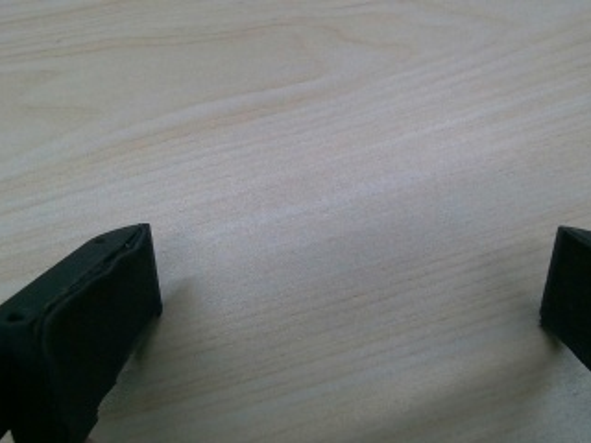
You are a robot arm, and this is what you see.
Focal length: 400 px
Input: Depth of point (93, 320) from the viewer? (Unit: cm) Format: JSON
Output: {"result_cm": 6.7}
Input: what is distance of point (301, 355) to the camera
(Unit: cm) Format: JSON
Output: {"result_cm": 9.4}
Input: If I'm looking through this camera, how far away is point (292, 65)? (Unit: cm) Format: JSON
Output: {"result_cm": 13.4}
Input: Work out how far point (475, 233) is from the camera's viewpoint. (Unit: cm) Format: JSON
Output: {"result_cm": 10.4}
Input: Give the depth of point (163, 226) relative to the camera. (Unit: cm) Format: JSON
Output: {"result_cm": 11.1}
